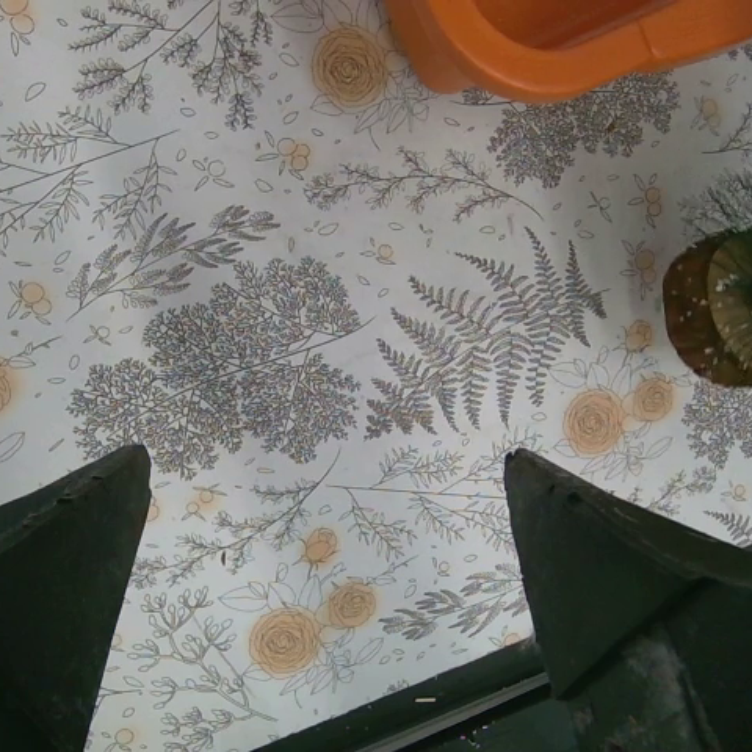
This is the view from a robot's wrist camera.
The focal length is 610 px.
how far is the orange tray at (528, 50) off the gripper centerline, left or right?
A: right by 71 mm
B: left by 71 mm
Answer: A
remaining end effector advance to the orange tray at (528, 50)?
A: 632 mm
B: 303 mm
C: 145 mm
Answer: C
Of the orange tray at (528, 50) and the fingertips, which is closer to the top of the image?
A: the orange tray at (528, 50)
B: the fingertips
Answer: A
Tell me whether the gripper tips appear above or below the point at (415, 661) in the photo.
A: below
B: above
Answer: B
